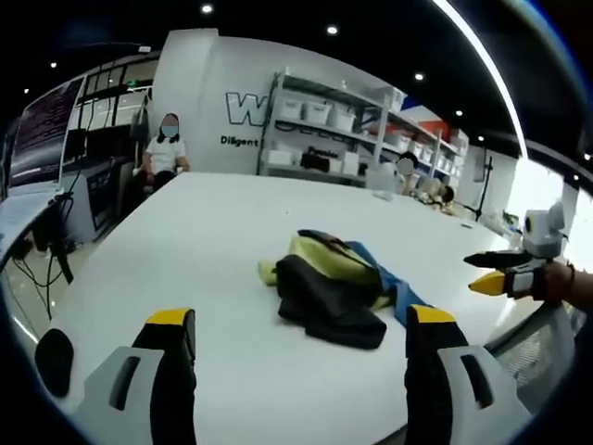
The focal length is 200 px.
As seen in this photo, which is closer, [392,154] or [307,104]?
[307,104]

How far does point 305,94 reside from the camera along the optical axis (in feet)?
7.938

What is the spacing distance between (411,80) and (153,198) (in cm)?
458.1

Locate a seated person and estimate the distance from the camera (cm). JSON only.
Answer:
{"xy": [167, 153], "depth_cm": 163.2}

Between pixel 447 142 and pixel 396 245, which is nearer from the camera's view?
pixel 396 245

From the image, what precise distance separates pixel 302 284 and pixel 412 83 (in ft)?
14.823

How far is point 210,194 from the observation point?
669mm

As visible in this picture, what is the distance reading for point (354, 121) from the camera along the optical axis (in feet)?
9.256

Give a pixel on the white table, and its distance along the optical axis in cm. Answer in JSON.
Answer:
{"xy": [185, 240], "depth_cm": 36.4}

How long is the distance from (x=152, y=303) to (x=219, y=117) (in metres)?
2.645

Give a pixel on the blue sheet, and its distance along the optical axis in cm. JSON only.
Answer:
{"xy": [395, 283], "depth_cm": 30.0}

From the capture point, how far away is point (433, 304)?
0.294 metres

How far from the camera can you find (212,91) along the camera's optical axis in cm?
198.1

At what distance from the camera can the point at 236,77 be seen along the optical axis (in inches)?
79.53

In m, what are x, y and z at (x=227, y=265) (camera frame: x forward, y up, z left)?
(0.323, -0.076, 0.129)

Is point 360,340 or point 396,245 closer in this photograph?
point 360,340

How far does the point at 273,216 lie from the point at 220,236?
199 mm

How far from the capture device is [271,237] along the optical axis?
449mm

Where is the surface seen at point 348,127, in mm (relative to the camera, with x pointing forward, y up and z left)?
(2245, 1202, -606)

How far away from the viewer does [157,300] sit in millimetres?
206
